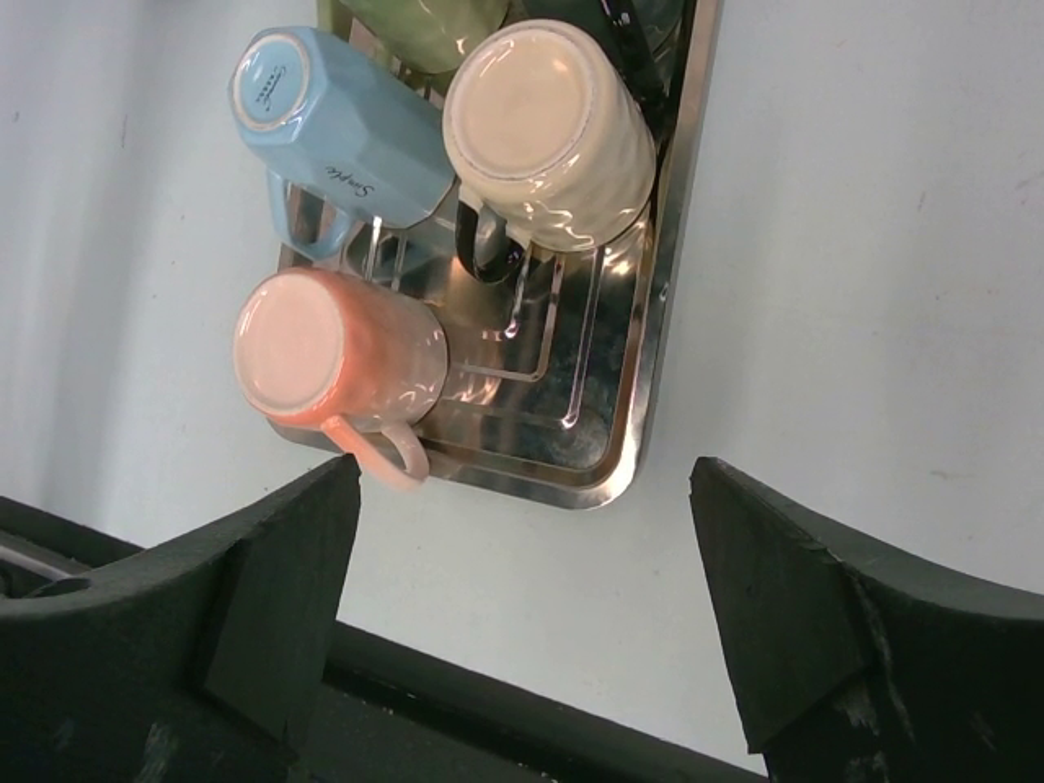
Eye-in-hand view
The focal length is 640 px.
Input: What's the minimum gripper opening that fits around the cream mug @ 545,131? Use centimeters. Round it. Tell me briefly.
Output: The cream mug @ 545,131 is roughly 9 cm across.
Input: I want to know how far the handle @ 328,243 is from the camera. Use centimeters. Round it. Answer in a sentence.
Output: In this image, the depth of the handle @ 328,243 is roughly 40 cm.
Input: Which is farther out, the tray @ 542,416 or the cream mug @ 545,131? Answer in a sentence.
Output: Ranking the tray @ 542,416 and the cream mug @ 545,131 by depth, the farther comes out as the tray.
